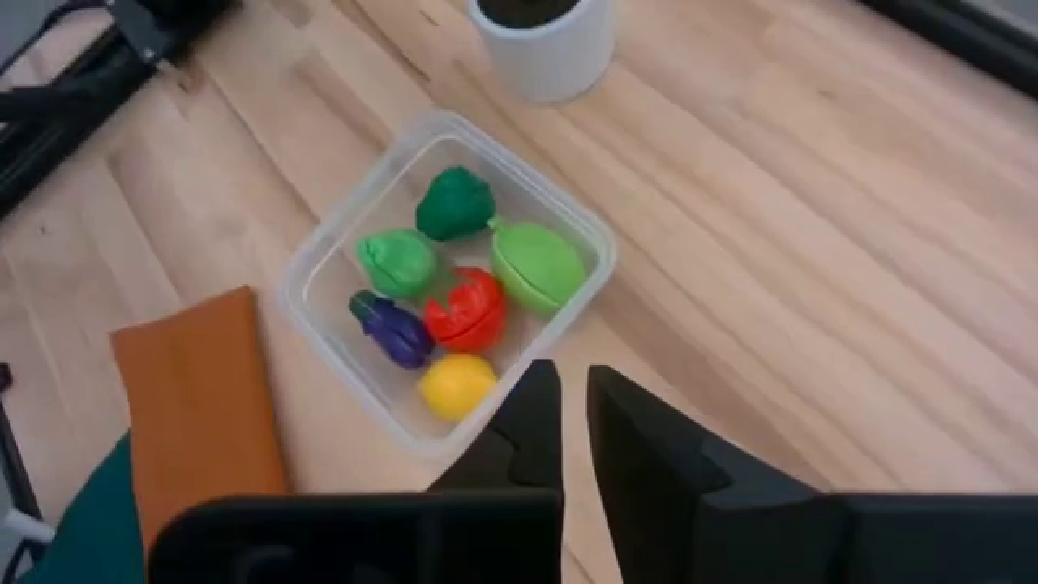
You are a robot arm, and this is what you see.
Let me check the distance from the purple toy eggplant seen at x=391, y=325 to the dark green toy seen at x=456, y=211. Reply in plain English.
Answer: Best guess: 8.6 centimetres.
Check whether the dark green toy seen at x=456, y=211 measures more than 10 centimetres from side to side.
Answer: No.
is the red tomato thinner than 2 centimetres across
Answer: No.
